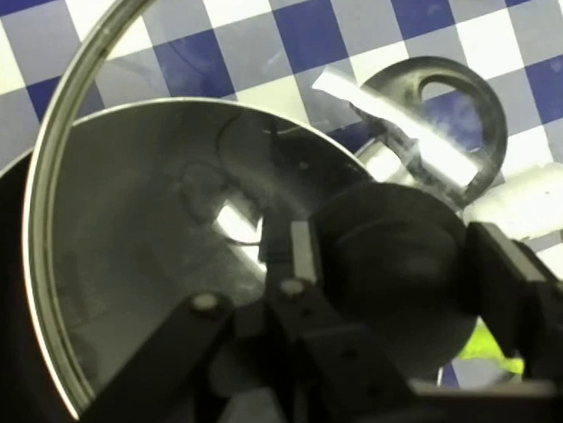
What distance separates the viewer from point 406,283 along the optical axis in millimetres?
150

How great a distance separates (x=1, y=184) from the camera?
0.823ft

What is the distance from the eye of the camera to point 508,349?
5.54 inches

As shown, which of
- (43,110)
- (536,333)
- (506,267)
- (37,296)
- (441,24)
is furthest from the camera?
(441,24)

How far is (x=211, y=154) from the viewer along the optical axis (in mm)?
212

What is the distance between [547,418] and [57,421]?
30.0 centimetres

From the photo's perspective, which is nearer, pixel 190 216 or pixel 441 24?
pixel 190 216

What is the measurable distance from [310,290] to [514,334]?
0.05 metres

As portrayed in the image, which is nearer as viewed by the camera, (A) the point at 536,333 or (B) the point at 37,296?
(A) the point at 536,333

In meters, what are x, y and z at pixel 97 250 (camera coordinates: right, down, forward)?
(-0.069, 0.015, 0.214)

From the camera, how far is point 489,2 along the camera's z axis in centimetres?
38.6

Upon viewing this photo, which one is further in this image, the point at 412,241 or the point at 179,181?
the point at 179,181

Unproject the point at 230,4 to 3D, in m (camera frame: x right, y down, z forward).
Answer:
(-0.033, -0.133, 0.359)

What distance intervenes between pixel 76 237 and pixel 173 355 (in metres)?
0.12

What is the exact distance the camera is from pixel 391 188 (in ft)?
0.55

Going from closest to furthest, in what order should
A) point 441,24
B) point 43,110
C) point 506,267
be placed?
1. point 506,267
2. point 43,110
3. point 441,24

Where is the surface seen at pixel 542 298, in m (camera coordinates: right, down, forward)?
(0.057, 0.019, 0.123)

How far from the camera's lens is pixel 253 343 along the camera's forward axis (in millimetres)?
118

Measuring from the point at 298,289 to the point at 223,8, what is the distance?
0.914 feet

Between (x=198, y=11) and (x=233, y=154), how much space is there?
18.2cm

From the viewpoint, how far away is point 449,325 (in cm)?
15.3

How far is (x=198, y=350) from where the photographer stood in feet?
0.35

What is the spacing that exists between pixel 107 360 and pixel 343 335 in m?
0.14
